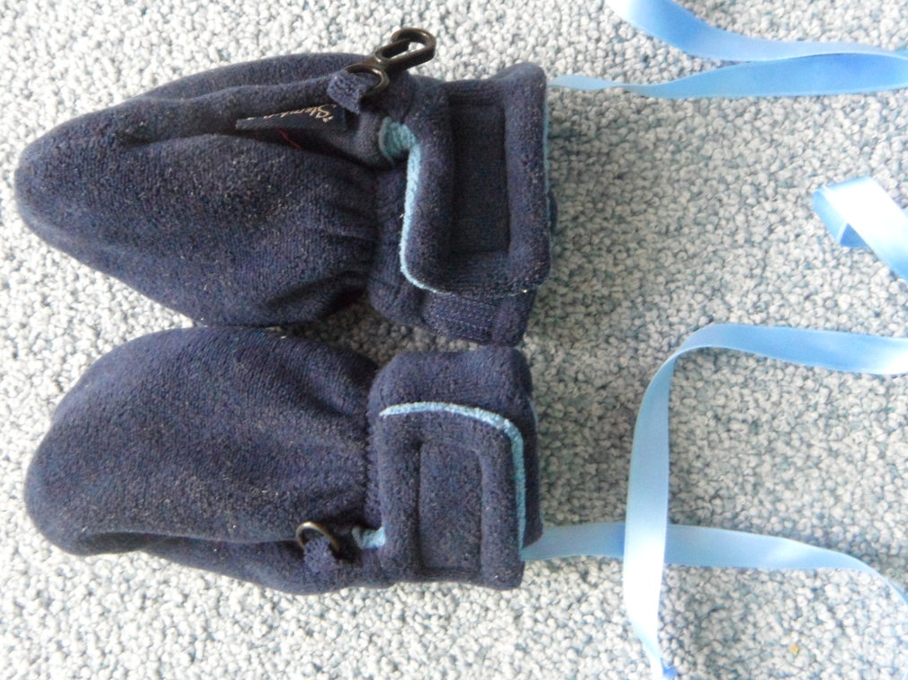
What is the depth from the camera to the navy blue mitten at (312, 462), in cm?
24.6
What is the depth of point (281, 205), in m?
0.227
